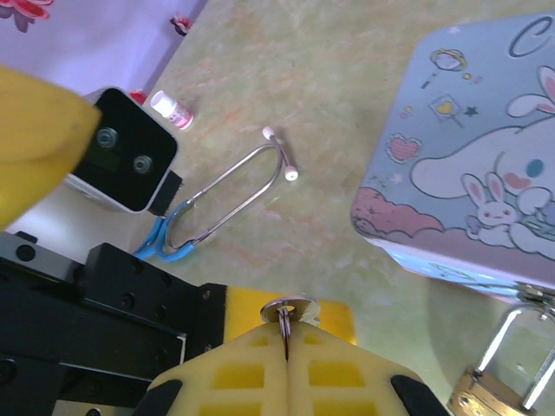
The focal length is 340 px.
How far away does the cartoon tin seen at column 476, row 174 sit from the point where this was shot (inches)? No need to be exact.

Approximately 6 inches

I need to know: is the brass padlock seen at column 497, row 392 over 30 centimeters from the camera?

No

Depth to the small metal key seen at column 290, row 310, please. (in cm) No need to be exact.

Approximately 9 centimeters

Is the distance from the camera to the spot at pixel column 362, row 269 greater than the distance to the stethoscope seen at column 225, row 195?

No

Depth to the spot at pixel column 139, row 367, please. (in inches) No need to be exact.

Approximately 5 inches

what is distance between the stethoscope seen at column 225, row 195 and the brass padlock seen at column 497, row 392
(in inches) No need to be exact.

Approximately 11 inches

